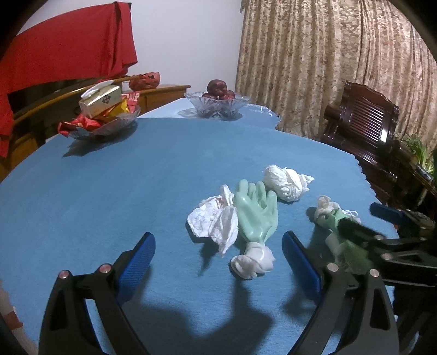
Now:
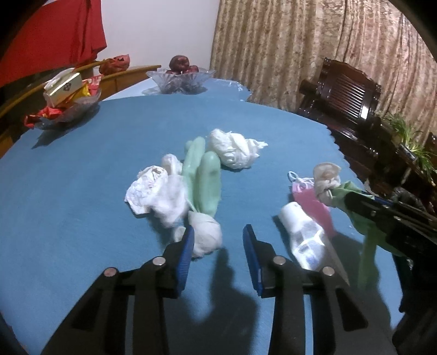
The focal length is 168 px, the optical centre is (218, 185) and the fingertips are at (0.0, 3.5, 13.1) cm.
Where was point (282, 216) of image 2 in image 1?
[328, 242]
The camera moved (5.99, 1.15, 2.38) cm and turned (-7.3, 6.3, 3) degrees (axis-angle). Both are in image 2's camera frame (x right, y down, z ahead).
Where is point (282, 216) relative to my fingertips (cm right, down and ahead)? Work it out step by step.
Match in image 1: (328, 242)
Lens distortion: too large to triangulate
Depth ≈ 17.5 cm
Right of the camera ≈ 7.0 cm
Down from the camera ≈ 3.4 cm
From the fingertips = (right, down, depth) − fingertips = (7.0, 3.4, 17.5) − (0.0, 3.5, 13.1) = (7.0, -0.1, 4.4) cm
Between the fingers? no
